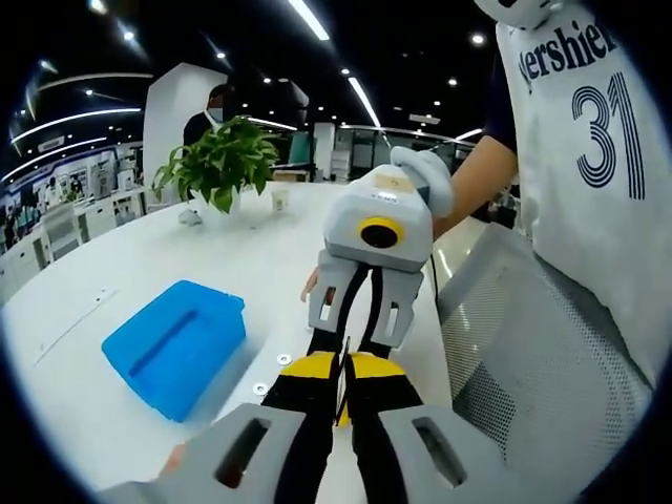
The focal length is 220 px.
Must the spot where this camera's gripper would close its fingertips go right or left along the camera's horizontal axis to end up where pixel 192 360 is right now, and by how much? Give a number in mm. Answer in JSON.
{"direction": "left", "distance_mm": 138}

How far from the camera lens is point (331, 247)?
15.8cm

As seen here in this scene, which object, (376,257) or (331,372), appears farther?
(376,257)

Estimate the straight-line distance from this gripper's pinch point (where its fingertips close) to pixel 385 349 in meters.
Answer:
0.04

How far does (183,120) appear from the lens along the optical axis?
7.094ft

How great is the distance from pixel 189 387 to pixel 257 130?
2.156 feet

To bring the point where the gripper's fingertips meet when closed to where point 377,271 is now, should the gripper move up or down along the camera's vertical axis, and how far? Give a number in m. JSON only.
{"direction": "up", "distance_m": 0.044}

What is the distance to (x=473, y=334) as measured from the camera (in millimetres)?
245

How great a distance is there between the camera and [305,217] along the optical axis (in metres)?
0.76

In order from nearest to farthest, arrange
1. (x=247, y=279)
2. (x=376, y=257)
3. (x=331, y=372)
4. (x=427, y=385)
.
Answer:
(x=331, y=372) → (x=376, y=257) → (x=427, y=385) → (x=247, y=279)

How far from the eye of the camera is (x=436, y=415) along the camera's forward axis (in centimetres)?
4.9

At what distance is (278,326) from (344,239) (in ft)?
0.63

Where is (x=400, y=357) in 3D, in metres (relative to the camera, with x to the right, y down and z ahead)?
(0.072, 0.125, 0.237)

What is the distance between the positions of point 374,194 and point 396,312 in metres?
0.09

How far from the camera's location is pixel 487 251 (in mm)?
284

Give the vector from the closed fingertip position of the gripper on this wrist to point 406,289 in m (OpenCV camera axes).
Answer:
(0.047, -0.031, 0.046)

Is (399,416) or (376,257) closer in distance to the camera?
(399,416)

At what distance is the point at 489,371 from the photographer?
189 millimetres

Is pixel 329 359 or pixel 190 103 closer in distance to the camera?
pixel 329 359

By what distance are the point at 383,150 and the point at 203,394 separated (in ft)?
19.49

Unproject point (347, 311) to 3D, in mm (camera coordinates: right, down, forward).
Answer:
(5, 45, 165)

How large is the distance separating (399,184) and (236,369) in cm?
24.0

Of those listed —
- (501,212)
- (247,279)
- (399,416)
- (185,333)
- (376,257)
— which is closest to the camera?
(399,416)

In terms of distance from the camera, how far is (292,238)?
572 millimetres

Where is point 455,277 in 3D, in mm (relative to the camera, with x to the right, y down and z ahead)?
(193, 42, 335)

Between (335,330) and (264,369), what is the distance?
12.4 centimetres

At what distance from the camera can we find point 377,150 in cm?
527.5
